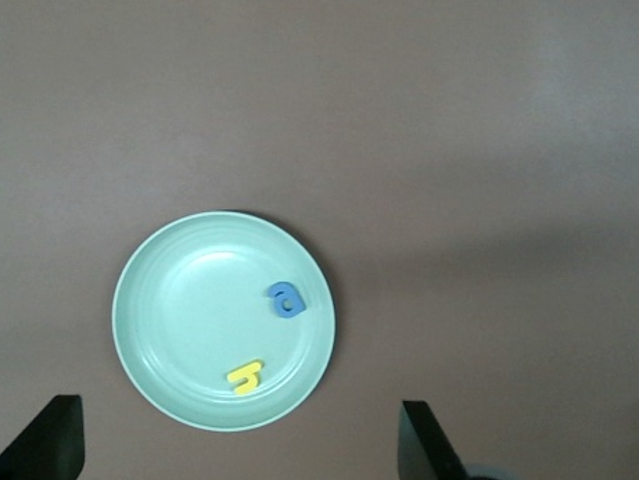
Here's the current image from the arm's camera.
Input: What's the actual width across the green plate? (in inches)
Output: ~7.9 inches.
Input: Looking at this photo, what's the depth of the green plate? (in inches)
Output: ~19.8 inches.
